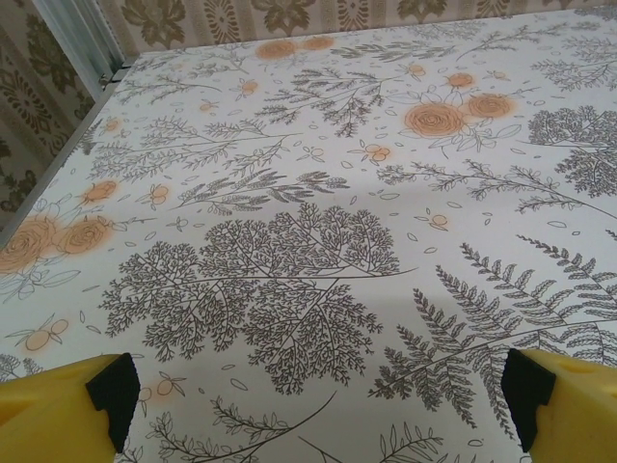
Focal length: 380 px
The spot at pixel column 415, row 199 has a depth from the camera of 21.7 centimeters.
The spot at pixel column 506, row 445 has a depth from the camera of 13.6 centimeters.
The spot at pixel column 158, row 113 has a depth from the camera of 31.3 centimeters.
